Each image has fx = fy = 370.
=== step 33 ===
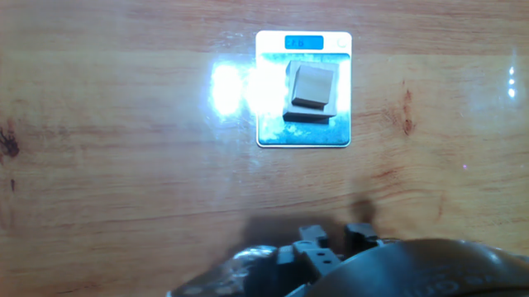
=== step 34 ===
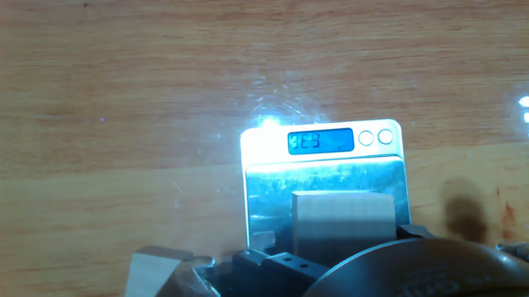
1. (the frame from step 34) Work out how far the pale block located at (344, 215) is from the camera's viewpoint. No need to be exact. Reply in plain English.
Somewhere near 0.18 meters.
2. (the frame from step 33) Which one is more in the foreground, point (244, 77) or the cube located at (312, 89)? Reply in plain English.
Pretty sure it's the cube located at (312, 89).
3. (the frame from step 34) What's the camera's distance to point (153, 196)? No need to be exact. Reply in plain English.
I'd estimate 0.26 meters.
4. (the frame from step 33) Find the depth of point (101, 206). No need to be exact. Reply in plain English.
Its depth is about 0.41 meters.
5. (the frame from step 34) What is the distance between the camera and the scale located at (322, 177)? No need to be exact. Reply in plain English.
Somewhere near 0.24 meters.
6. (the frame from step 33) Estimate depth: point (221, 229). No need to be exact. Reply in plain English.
Roughly 0.42 meters from the viewpoint.
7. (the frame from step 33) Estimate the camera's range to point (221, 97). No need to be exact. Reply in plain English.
Somewhere near 0.42 meters.
